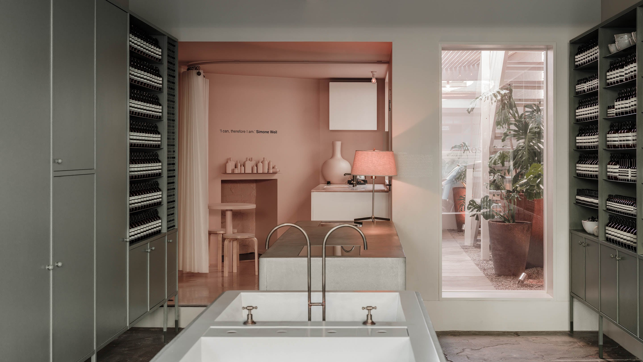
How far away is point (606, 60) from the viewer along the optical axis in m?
3.70

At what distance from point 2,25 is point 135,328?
121 inches

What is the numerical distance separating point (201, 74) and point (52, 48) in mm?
3409

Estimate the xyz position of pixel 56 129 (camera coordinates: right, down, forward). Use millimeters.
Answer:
(-1461, -284, 2570)

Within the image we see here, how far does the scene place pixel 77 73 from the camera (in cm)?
277

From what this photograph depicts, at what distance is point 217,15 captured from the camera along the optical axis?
439cm

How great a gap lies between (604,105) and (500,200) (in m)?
1.23

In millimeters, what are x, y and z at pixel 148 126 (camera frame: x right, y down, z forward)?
(-1451, -458, 3912)

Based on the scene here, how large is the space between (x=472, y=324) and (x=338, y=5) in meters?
3.23

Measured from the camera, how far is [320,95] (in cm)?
746

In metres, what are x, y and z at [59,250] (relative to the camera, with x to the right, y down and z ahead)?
(-1.47, 0.39, 2.62)

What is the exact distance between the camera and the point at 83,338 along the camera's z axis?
2.87 metres

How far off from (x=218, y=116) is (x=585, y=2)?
195 inches

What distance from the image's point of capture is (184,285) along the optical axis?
5410 millimetres

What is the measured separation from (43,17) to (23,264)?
1285 mm

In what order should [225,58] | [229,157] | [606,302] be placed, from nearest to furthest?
[606,302] < [225,58] < [229,157]

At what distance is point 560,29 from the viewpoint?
4.31 meters

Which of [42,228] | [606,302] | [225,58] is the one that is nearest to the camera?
[42,228]

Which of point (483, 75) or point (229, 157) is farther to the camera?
point (229, 157)

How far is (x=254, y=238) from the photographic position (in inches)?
251

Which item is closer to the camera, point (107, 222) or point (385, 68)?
point (107, 222)

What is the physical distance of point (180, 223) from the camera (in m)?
5.79

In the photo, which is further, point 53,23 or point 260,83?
point 260,83
